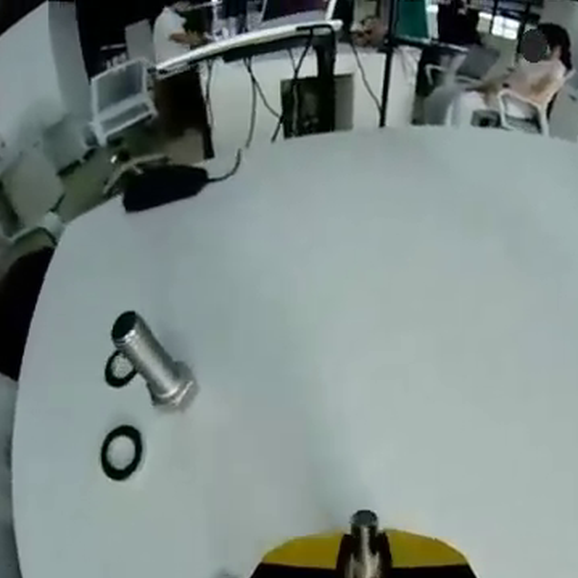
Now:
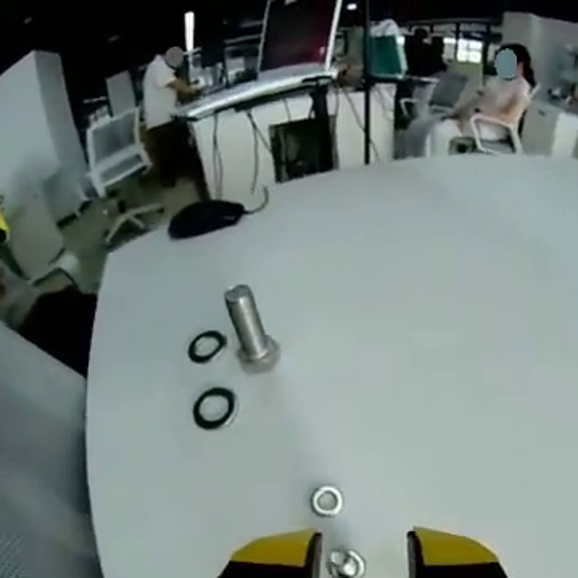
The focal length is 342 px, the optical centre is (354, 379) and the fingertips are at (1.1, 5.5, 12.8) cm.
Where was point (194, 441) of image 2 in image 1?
[100, 489]
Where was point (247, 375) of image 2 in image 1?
[157, 414]
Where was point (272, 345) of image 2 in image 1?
[186, 378]
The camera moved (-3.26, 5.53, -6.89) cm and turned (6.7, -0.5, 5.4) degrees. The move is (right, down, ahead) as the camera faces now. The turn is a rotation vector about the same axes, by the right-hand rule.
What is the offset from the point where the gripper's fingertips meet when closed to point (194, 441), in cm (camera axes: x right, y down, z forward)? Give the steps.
Same point in image 1: (100, 489)
Lens distortion: too large to triangulate
Depth by eye ≈ 21.7 cm
Right of the camera ≈ -11.2 cm
Down from the camera ≈ 4.3 cm
From the fingertips = (right, down, depth) - fingertips = (-11.2, 4.3, 21.7) - (1.1, 5.5, 12.8) = (-12.3, -1.2, 8.9) cm
Between the fingers? no
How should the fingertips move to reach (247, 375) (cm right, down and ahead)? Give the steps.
Same point in image 1: (157, 414)
Lens distortion: large, but it has little effect on this depth
Corrected for the turn = (157, 414) rotated by (-6.7, 0.5, -5.4) degrees = (163, 474)
Disparity in y = 474 - 375 = 99 px
Pixels from centre = 474 - 379 = 95 px
Depth = (focal length × move down - pixels from centre × move ahead) / disparity = (342 × 5.53 - 95 × (-6.89)) / 99 = (1891.26 - (-654.55)) / 99 = 2545.81 / 99 = 25.7 cm
Right of the camera ≈ -8.4 cm
Down from the camera ≈ -0.3 cm
From the fingertips = (right, down, depth) - fingertips = (-8.4, -0.3, 25.7) - (1.1, 5.5, 12.8) = (-9.5, -5.8, 12.9) cm
Between the fingers? no
